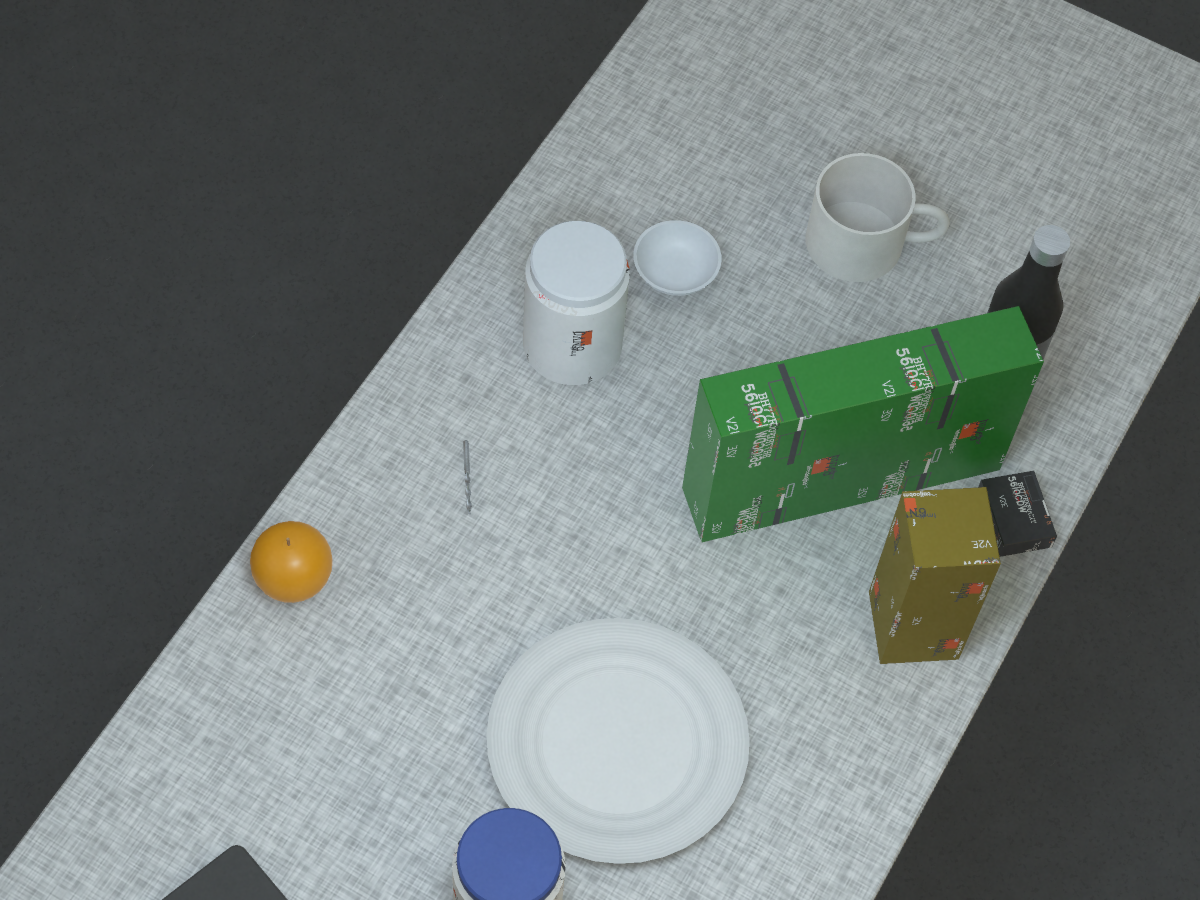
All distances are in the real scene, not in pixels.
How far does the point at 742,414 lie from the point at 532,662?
27.7 cm

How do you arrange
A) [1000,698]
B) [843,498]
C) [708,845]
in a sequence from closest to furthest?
[708,845], [843,498], [1000,698]

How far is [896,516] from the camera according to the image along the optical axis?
1.879 metres

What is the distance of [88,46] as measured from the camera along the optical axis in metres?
3.121

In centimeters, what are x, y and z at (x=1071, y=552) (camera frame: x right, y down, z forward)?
(56.8, 12.3, 281.6)

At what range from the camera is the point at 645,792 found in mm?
1906

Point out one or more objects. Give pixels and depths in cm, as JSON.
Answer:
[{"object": "box", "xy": [933, 574], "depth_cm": 183.1}, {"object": "mug", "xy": [865, 217], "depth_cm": 219.9}]

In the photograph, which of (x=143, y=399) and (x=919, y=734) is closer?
(x=919, y=734)

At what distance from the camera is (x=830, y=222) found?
2.109m

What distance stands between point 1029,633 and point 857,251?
0.798 metres

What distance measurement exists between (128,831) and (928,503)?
69.0cm

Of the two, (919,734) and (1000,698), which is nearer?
(919,734)

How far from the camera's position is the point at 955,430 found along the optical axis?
6.490 ft

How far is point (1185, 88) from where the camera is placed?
90.48 inches

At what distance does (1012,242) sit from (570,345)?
0.457m

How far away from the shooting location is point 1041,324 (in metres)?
1.981

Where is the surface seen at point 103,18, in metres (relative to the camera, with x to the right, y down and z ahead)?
(-0.668, -0.581, 3.145)

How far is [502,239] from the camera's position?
2172mm
